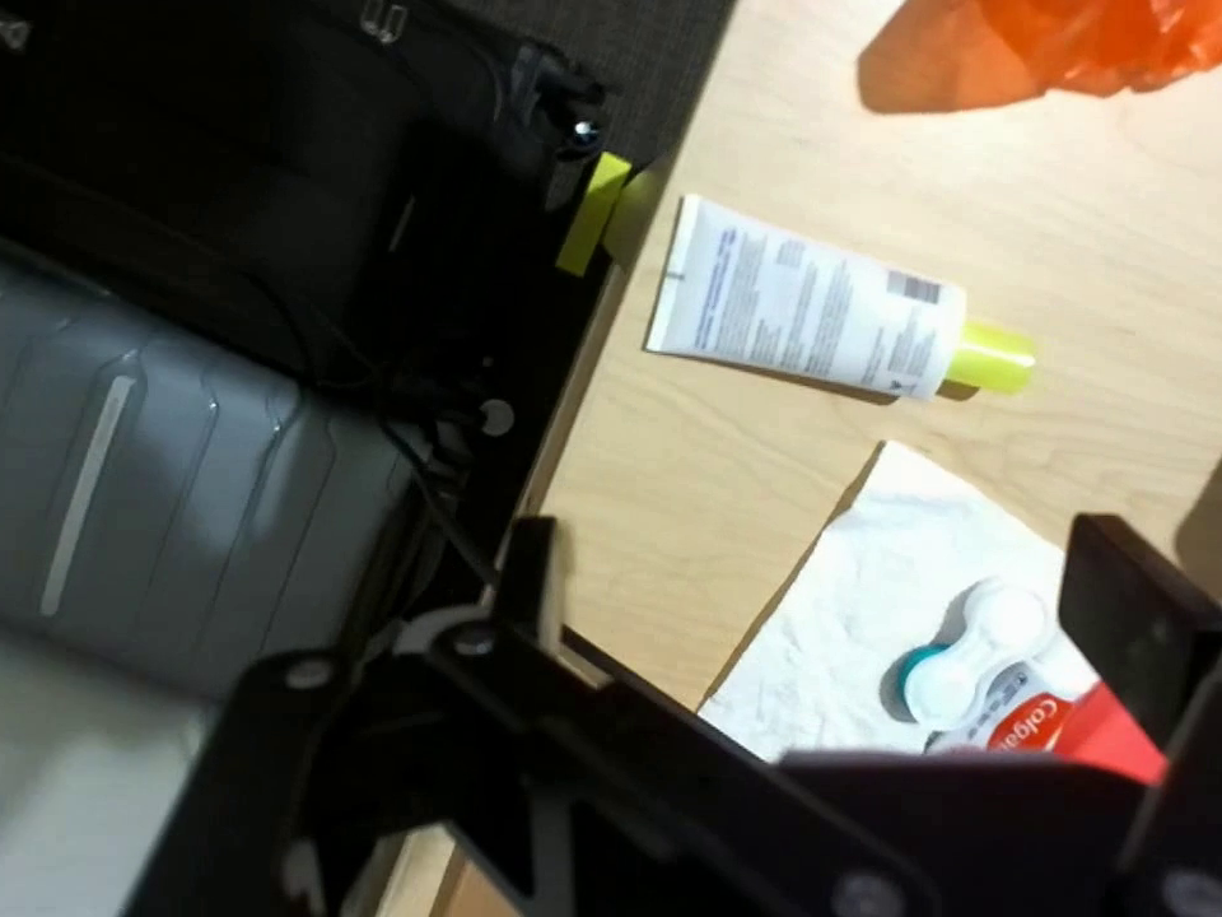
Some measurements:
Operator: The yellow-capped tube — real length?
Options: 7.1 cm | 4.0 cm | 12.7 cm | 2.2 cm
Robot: 12.7 cm
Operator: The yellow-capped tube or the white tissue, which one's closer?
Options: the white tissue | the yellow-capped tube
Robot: the yellow-capped tube
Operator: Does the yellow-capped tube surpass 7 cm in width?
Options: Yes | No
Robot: No
